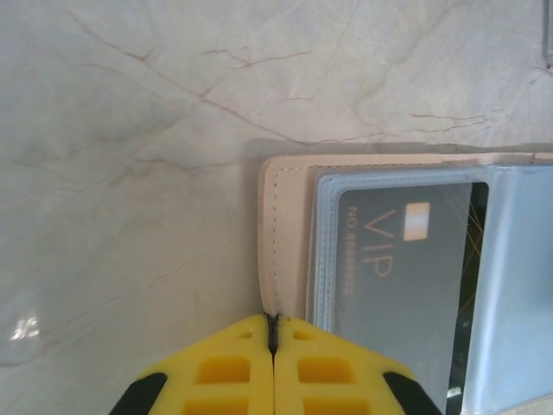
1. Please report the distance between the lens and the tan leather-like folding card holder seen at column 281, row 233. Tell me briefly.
Close to 3.6 inches.
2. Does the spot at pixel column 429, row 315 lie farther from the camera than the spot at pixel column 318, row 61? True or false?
True.
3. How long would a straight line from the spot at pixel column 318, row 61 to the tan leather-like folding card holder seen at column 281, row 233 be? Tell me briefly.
Straight line: 1.8 inches.
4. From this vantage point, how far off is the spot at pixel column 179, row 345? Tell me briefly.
The camera is 3.6 inches from the spot at pixel column 179, row 345.
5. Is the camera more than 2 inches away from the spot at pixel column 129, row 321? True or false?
True.
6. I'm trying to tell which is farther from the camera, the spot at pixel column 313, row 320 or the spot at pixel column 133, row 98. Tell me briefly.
The spot at pixel column 313, row 320 is farther.
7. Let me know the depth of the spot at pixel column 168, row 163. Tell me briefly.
That's 3.2 inches.
